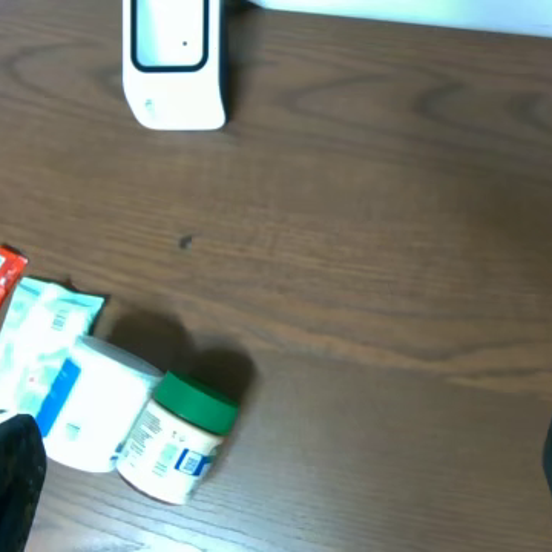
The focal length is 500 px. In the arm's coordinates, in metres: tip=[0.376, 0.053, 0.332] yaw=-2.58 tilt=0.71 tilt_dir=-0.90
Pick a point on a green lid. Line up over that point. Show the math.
Green lid: pixel (195, 404)
Going straight down, the gripper lands at: (321, 427)
Error right in the image ≈ -0.094 m
Error up in the image ≈ 0.016 m
Image right, in the arm's axes = (cos(yaw), sin(yaw)) = (cos(-2.58), sin(-2.58)) = (-0.846, -0.533)
Image up, in the arm's axes = (-sin(yaw), cos(yaw)) = (0.533, -0.846)
Move = error right × image right + error up × image up = -0.094 × (-0.846, -0.533) + 0.016 × (0.533, -0.846) = (0.088, 0.037) m
Target = tip + move = (0.376, 0.053) + (0.088, 0.037) = (0.464, 0.090) m
Distance to move = √(0.088² + 0.037²) = 0.095 m
Lined up to begin with (within 0.02 m)? 0.095 ≥ 0.02, so no
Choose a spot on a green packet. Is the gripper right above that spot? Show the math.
Green packet: pixel (52, 313)
Going straight down, the gripper lands at: (321, 427)
Error right in the image ≈ -0.238 m
Error up in the image ≈ 0.093 m
Image right, in the arm's axes = (cos(yaw), sin(yaw)) = (cos(-2.58), sin(-2.58)) = (-0.846, -0.533)
Image up, in the arm's axes = (-sin(yaw), cos(yaw)) = (0.533, -0.846)
Move = error right × image right + error up × image up = -0.238 × (-0.846, -0.533) + 0.093 × (0.533, -0.846) = (0.251, 0.048) m
Target = tip + move = (0.376, 0.053) + (0.251, 0.048) = (0.627, 0.101) m
Distance to move = √(0.251² + 0.048²) = 0.256 m
Lined up (within 0.02 m)? 0.256 ≥ 0.02, so no
